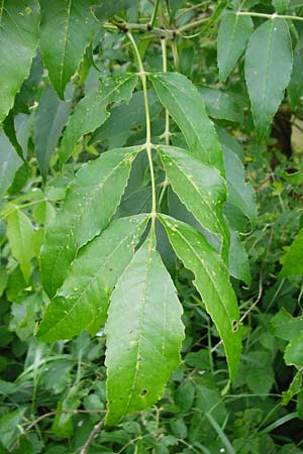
Question: what is distance of the plant stem at column 148, row 126 to the camera
1) 35.2 cm
2) 58.8 cm
Answer: 2

Question: Of the green leaflet at column 141, row 335 and the point at column 181, row 161, is the latter farther from the camera?
1) No
2) Yes
Answer: 2

Question: Tell me how far into the scene the point at column 117, row 155 sits, measured from the camera.
1) 56.0 cm
2) 119.3 cm
3) 12.4 cm
4) 26.3 cm
Answer: 1

